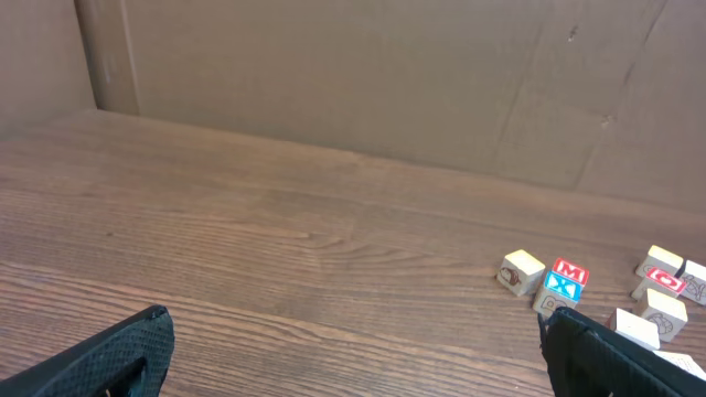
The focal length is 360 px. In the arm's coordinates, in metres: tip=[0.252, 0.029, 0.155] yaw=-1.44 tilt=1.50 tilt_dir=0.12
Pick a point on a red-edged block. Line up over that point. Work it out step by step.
Red-edged block: at (567, 269)
Spot straight below the gripper: below the picture
Error right in the picture ≈ 0.233 m
Error up in the picture ≈ 0.206 m
Picture right, in the arm's axes = (cos(yaw), sin(yaw)) = (cos(-1.44), sin(-1.44)) = (0.130, -0.991)
Picture up, in the arm's axes = (-sin(yaw), cos(yaw)) = (0.991, 0.130)
Move = error right * picture right + error up * picture up = 0.233 * (0.130, -0.991) + 0.206 * (0.991, 0.130) = (0.234, -0.204) m
New position = tip + move = (0.252, 0.029) + (0.234, -0.204) = (0.486, -0.175) m
Length of the move = sqrt(0.234^2 + (-0.204)^2) = 0.310 m
Lined up before the move (within 0.02 m)? 0.310 >= 0.02, so no
